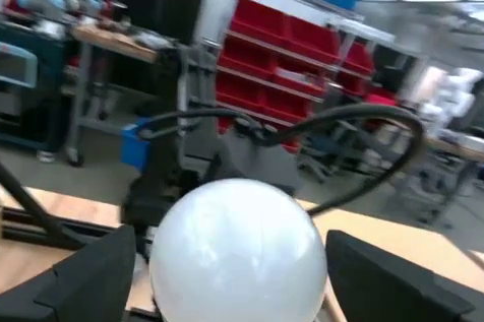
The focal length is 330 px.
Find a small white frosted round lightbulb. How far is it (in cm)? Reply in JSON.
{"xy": [239, 266], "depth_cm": 9.6}
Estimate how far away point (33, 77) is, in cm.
207.9
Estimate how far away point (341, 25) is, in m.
3.262
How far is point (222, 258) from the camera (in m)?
0.097
